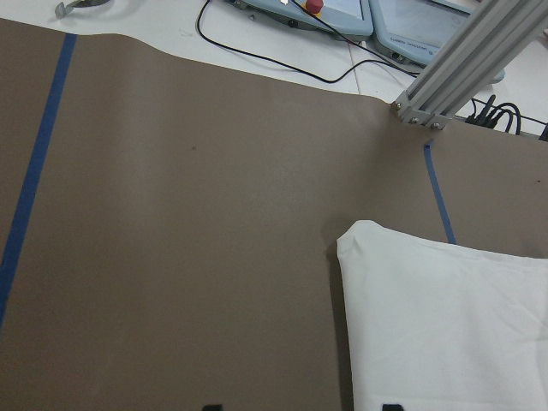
* **the aluminium post at pixel (x=463, y=68) z-depth:** 42.2 centimetres.
* **the spot at (x=148, y=162) observed depth:** 34.4 centimetres.
* **distance from the spot at (x=460, y=80) to the spot at (x=482, y=143):** 13.5 centimetres.
* **nearest pick (the spot at (x=482, y=143), the spot at (x=259, y=42)):** The spot at (x=482, y=143).
